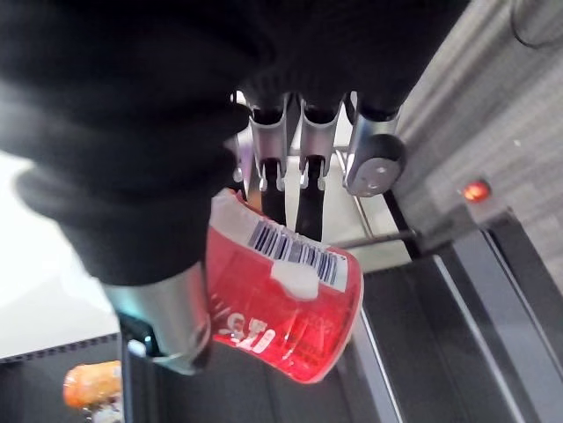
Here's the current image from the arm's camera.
Seen from the camera, the red tub at x=281, y=300 lies at a depth of 9.7 cm.
The spot at pixel x=125, y=196 sits 5.1 cm from the camera.
Measured from the camera, the spot at pixel x=293, y=241 is 10.9 cm away.
Measured point to point, the spot at pixel x=260, y=344 and the red tub at x=281, y=300 are 2.0 cm apart.
Along the camera's viewing axis, the spot at pixel x=117, y=189 is 5.0 cm out.
The estimated depth of the spot at pixel x=289, y=258 from the camera is 10.4 cm.
